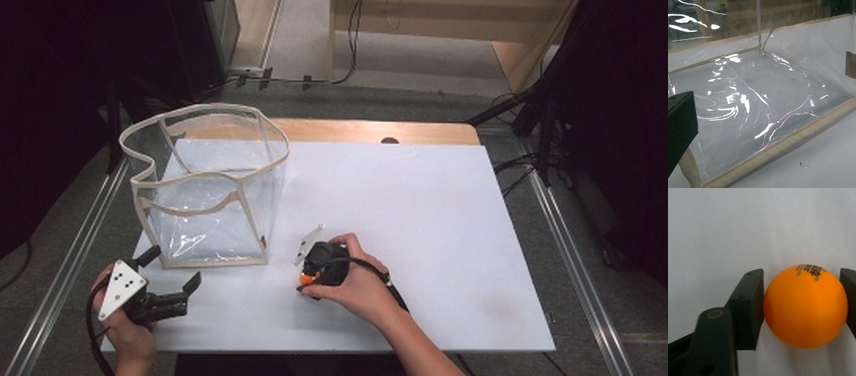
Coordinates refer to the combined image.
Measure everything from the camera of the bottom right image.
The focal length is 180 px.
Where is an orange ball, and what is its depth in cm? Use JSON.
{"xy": [806, 308], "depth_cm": 7.6}
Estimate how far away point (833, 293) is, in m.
0.080
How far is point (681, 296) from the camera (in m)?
0.111
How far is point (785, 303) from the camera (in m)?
0.079
